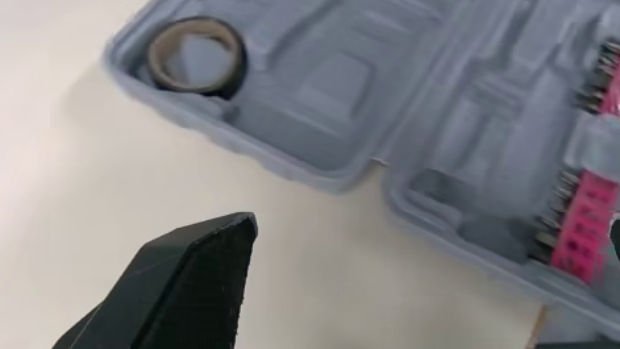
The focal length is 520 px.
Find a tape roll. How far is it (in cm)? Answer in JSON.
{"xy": [166, 45], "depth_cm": 22.5}
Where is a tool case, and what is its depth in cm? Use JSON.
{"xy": [432, 59], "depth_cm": 23.1}
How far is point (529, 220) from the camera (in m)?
0.208
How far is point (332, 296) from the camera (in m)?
0.191
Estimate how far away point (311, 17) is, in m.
0.243
